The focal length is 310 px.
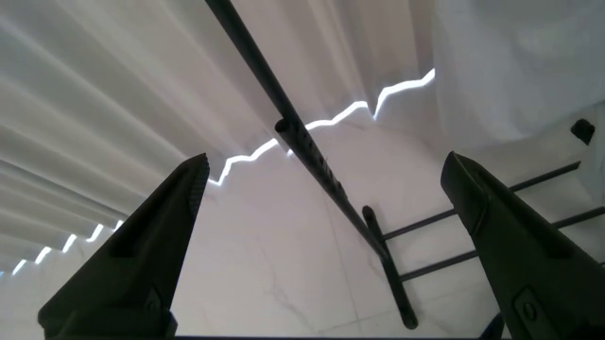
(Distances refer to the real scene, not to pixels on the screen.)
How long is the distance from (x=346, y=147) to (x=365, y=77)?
296 mm

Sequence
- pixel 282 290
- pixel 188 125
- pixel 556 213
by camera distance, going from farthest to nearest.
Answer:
pixel 188 125
pixel 282 290
pixel 556 213

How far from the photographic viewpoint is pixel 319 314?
3.350ft

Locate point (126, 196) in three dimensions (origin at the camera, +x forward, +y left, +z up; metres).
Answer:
(1.493, 0.855, -0.123)

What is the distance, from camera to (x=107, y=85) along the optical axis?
1.023m

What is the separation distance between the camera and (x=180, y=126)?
1.269m

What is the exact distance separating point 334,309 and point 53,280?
5.206 feet

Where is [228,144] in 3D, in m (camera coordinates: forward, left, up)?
(1.439, 0.339, 0.125)

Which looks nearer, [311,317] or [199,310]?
[311,317]

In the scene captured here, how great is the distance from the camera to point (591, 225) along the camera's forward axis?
0.848 m

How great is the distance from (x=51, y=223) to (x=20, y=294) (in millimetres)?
546

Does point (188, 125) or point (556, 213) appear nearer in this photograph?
point (556, 213)

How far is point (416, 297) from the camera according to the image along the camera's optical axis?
0.930 m

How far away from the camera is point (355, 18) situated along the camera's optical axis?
3.490ft

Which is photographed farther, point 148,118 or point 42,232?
point 42,232

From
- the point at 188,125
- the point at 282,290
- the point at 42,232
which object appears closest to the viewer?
the point at 282,290

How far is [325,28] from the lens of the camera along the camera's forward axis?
1.072 metres

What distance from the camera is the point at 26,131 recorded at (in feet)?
3.510

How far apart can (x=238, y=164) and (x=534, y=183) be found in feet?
3.888

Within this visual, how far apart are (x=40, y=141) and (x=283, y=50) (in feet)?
3.128

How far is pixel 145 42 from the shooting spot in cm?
94.6

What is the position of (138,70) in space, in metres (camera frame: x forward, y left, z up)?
(1.031, 0.550, 0.344)

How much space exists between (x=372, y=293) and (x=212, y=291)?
0.638 meters
